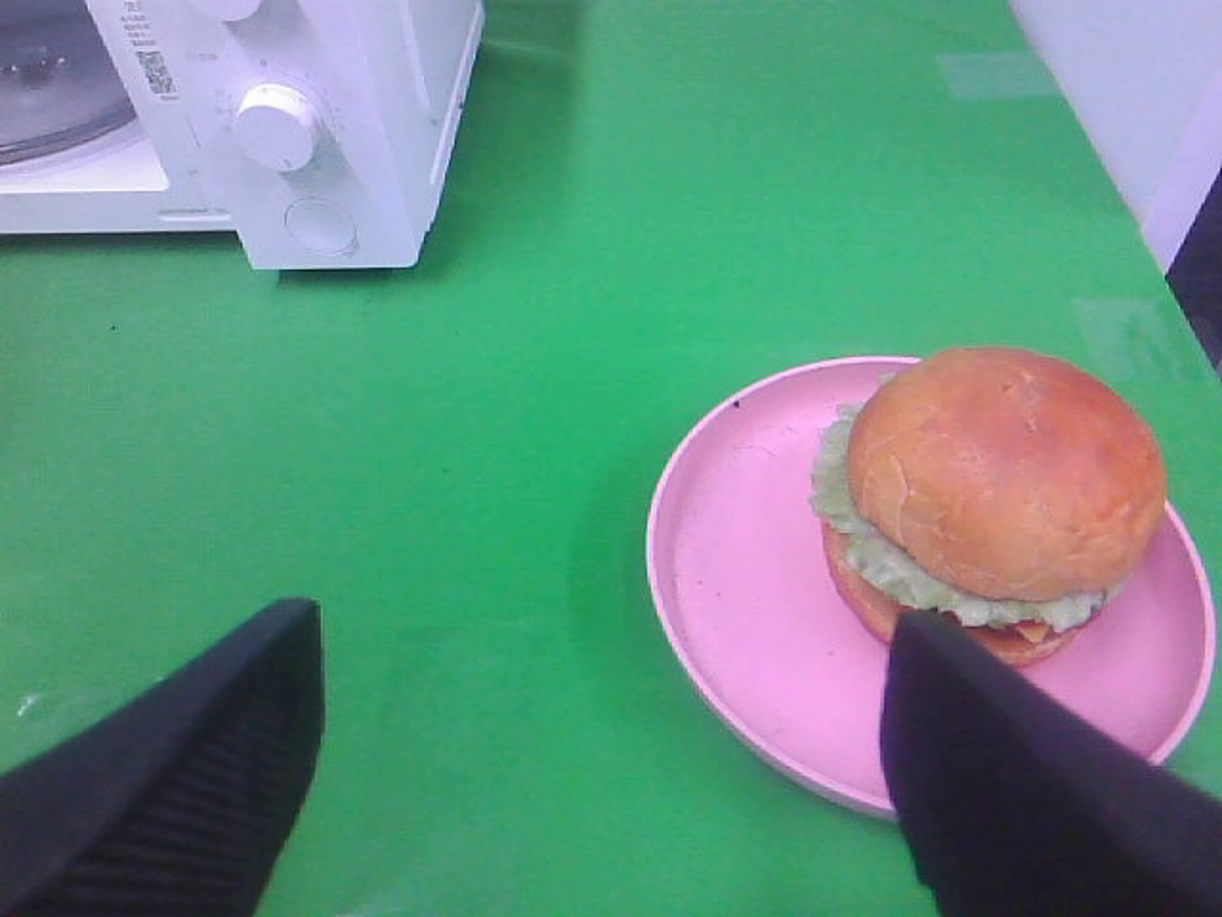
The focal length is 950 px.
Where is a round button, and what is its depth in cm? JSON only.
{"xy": [277, 125], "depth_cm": 42.9}
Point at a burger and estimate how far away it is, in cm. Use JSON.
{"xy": [990, 495], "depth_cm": 29.7}
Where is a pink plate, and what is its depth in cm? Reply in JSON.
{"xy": [766, 639], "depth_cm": 36.8}
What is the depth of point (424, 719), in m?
0.361
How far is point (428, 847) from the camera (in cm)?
33.1
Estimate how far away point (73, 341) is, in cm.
50.8
